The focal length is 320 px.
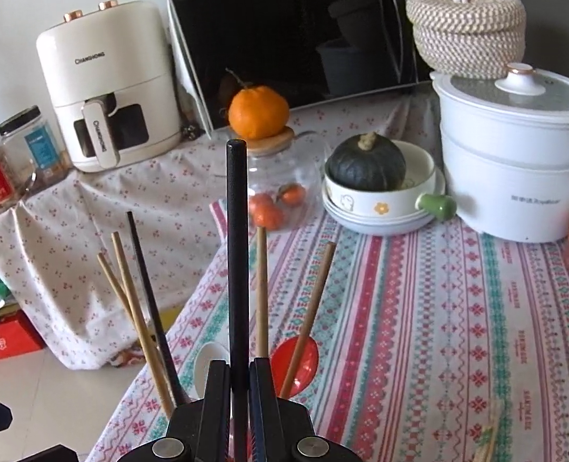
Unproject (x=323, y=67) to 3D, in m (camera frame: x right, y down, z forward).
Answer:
(0.072, -0.278, 0.620)

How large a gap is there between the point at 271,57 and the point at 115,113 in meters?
0.284

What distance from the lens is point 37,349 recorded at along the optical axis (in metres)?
0.871

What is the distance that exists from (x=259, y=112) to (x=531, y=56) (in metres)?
0.578

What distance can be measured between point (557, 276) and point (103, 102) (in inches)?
27.34

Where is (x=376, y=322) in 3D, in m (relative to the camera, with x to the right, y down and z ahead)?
(0.100, 0.096, 0.401)

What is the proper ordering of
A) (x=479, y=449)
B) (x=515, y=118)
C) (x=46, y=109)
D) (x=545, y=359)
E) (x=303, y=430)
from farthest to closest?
(x=46, y=109)
(x=515, y=118)
(x=545, y=359)
(x=479, y=449)
(x=303, y=430)

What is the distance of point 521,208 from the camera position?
0.409 m

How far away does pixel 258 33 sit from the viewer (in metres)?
0.560

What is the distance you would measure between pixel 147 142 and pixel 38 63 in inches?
16.61

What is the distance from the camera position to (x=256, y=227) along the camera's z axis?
22.17 inches

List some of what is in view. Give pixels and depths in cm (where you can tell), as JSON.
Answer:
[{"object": "dark squash", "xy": [367, 163], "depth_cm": 48.5}, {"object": "white cooker", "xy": [512, 158], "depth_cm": 38.3}, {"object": "microwave", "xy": [301, 42], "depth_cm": 58.8}, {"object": "glass jar", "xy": [280, 190]}, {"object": "air fryer", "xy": [109, 84], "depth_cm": 58.8}]

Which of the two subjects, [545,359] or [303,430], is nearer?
[303,430]

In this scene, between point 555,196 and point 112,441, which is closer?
point 112,441

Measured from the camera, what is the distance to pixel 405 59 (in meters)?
0.636

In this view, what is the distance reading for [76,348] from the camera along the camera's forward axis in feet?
2.375

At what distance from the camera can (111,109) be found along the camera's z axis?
1.990ft

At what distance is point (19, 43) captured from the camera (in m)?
0.693
